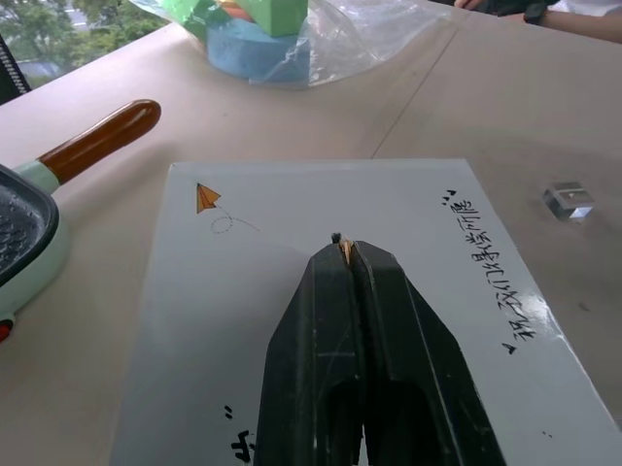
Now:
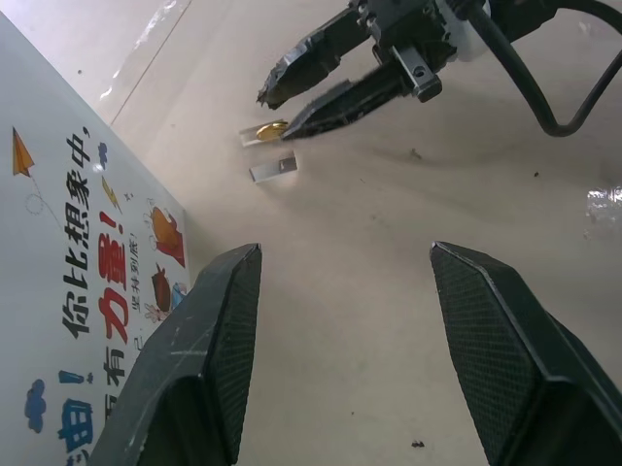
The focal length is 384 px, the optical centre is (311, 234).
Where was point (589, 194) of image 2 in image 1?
out of view
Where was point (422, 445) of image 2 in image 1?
out of view
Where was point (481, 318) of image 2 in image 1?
on the gripper
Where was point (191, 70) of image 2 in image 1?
hidden
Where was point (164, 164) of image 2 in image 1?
hidden
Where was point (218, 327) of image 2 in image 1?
on the gripper
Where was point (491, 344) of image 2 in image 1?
on the gripper
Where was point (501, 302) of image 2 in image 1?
on the gripper
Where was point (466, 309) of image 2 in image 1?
on the gripper
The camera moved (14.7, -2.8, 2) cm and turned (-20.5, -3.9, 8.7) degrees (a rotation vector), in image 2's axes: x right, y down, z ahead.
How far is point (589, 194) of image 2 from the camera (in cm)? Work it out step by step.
In image 1: out of view, so can't triangulate
Depth ~ 21.5 cm
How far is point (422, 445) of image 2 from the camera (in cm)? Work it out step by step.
In image 1: out of view, so can't triangulate
Depth ~ 17.4 cm
